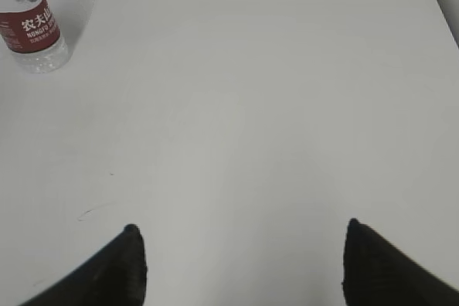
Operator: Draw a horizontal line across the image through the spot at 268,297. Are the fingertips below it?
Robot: No.
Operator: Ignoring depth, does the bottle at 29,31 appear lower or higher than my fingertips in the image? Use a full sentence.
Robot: In the image, the bottle at 29,31 appears higher than the fingertips.
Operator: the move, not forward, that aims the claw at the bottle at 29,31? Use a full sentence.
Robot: The alignment correction needed for the bottle at 29,31 in the end effector's frame is 237 mm left and 39 mm up.
